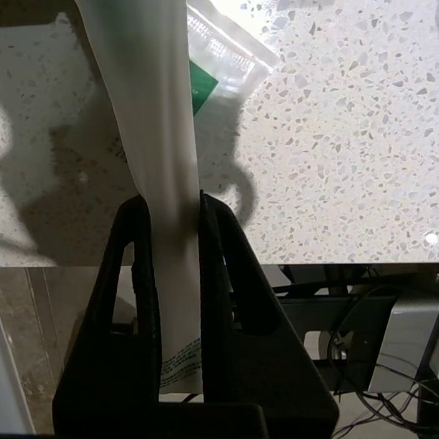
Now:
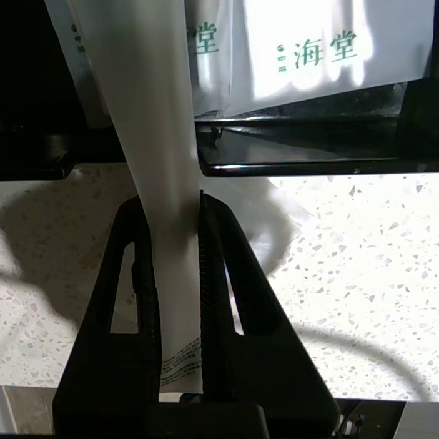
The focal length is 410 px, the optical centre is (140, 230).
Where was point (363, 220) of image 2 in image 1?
[325, 60]
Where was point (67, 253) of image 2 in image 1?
[51, 113]
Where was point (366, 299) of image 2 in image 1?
[333, 149]
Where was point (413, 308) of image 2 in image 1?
[377, 157]
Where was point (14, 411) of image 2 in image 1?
[16, 360]
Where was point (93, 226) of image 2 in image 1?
[74, 82]
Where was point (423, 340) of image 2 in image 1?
[389, 193]
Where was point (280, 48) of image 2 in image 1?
out of view
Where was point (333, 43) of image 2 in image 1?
out of view
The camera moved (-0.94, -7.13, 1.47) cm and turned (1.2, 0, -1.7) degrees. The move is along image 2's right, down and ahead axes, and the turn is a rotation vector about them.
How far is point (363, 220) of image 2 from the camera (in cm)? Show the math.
In image 1: (325, 60)
Lens distortion: small
With the camera's turn undone = (325, 60) rotated by (-1.2, 0, 1.7) degrees = (328, 75)
Parallax in y = 75 - 220 = -145 px
Pixels from centre = 75 - 230 = -155 px
Depth = (focal length × move down - pixels from centre × move ahead) / parallax = (410 × (-7.13) - (-155) × 1.47) / (-145) = (-2923.3 - (-227.85)) / (-145) = -2695.45 / (-145) = 18.6 cm
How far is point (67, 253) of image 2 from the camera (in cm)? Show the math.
In image 1: (51, 113)
Lens distortion: small
With the camera's turn undone = (51, 113) rotated by (-1.2, 0, 1.7) degrees = (55, 120)
Parallax in y = 120 - 253 = -133 px
Pixels from centre = 120 - 230 = -110 px
Depth = (focal length × move down - pixels from centre × move ahead) / parallax = (410 × (-7.13) - (-110) × 1.47) / (-133) = (-2923.3 - (-161.7)) / (-133) = -2761.6 / (-133) = 20.8 cm
